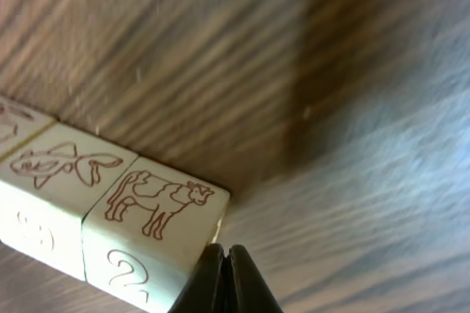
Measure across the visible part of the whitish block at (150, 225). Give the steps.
Real size ≈ 3.9 cm
Endpoints: (115, 295), (177, 172)
Apparent size = √((177 − 115)² + (295 − 172)²) = 138 px
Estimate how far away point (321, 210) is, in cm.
9.8
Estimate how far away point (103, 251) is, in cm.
9.0
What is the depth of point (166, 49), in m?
0.087
